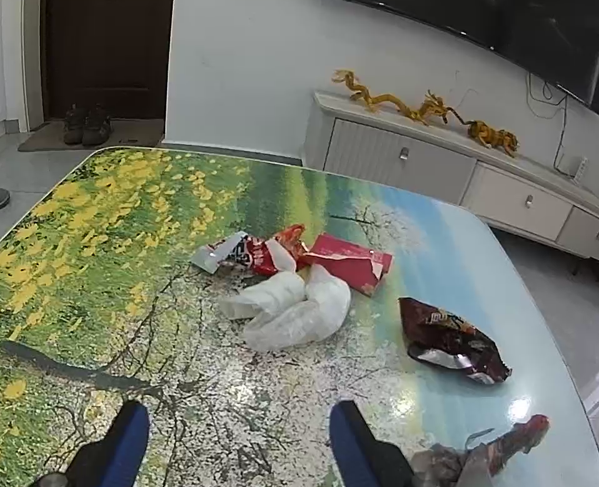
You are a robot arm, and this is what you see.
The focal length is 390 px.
Between the spot at pixel (x=154, y=119) and the spot at pixel (x=358, y=166), how far is it? I need it in m.
=> My estimate is 1.37m.
The spot at pixel (x=358, y=166) is it farther from camera than the spot at pixel (x=454, y=356)?
=> Yes.
i need the depth for the spot at pixel (x=35, y=314)
I need it in m.
=> The spot at pixel (x=35, y=314) sits about 0.23m away.
For this image, determine the depth of the spot at pixel (x=14, y=99). I need it in m.
=> It's roughly 1.71m from the lens.
How far is the spot at pixel (x=154, y=119) from me, looking through this camera? I need it in m.
=> Looks like 2.10m.
Is the spot at pixel (x=446, y=301) farther from the camera than the spot at pixel (x=553, y=250), or is it the other way around?
=> I think the spot at pixel (x=553, y=250).
Distance between the spot at pixel (x=35, y=314) and the spot at pixel (x=14, y=99) please
I need it in m.
=> Approximately 2.28m.
Measure how far the spot at pixel (x=553, y=250) and the spot at pixel (x=446, y=301) are from each other. I need it in m.
=> Straight line: 1.99m.
